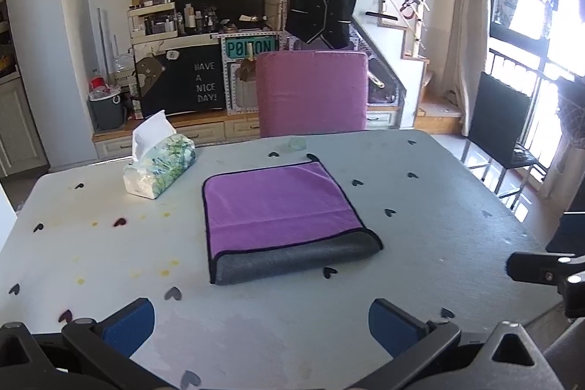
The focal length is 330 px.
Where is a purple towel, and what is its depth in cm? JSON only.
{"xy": [275, 203], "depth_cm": 66.3}
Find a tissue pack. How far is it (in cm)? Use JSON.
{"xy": [158, 164], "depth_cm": 67.7}
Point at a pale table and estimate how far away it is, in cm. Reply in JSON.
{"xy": [88, 248], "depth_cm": 58.0}
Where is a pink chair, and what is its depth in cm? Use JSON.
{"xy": [312, 94], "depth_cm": 198.2}
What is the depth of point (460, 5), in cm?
209.6
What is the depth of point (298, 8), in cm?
174.5
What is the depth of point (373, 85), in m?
2.279
